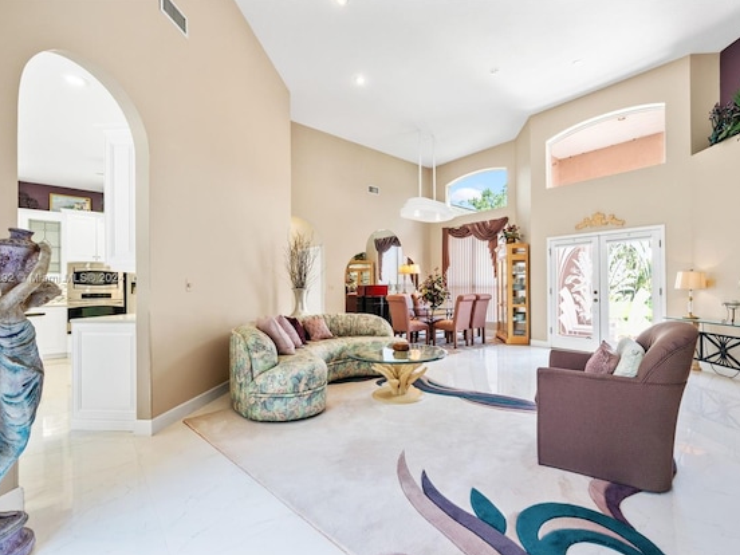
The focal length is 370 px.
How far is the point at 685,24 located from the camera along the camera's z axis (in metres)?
4.51

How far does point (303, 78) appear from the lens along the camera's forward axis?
589cm

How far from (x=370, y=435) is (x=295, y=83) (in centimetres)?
554

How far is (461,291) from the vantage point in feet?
31.3

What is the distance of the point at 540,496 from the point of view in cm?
209

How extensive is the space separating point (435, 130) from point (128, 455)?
7.39 m

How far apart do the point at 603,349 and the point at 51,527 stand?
3.41 meters

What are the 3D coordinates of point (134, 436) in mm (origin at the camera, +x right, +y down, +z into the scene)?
(-1934, 1309, 3077)

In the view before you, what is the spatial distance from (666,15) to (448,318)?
5518 millimetres

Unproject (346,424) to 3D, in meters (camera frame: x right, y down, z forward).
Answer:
(-0.20, 1.30, 3.25)

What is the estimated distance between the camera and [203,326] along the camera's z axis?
3839 mm

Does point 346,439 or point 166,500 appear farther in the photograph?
point 346,439

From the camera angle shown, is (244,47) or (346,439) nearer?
(346,439)

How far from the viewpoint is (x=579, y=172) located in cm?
716

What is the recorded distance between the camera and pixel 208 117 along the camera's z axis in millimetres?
3938

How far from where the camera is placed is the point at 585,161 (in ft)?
23.2

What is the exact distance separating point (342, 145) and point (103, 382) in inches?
253

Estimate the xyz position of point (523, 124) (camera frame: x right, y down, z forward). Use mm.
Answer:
(3151, -3143, 7396)

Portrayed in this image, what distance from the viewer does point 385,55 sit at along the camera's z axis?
524cm

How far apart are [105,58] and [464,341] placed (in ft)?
22.7

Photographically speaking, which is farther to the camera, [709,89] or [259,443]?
[709,89]

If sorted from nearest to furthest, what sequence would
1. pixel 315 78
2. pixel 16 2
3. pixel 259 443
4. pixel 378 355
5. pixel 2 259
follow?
pixel 2 259 → pixel 16 2 → pixel 259 443 → pixel 378 355 → pixel 315 78

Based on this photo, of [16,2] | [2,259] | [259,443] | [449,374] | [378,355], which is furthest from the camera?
[449,374]
